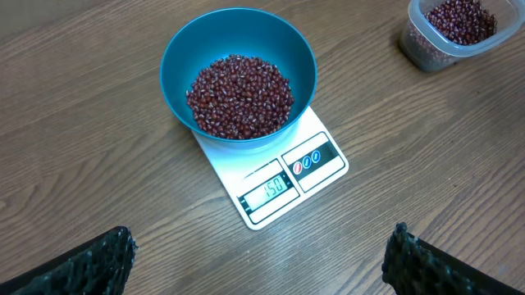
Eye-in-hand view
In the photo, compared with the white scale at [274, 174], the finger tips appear lower.
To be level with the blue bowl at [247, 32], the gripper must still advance 29.4 cm.
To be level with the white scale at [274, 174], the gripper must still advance 21.3 cm.
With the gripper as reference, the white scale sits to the right.
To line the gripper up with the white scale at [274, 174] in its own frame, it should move 1.3 cm to the right and 10.4 cm down.
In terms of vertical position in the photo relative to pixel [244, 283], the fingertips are further up.
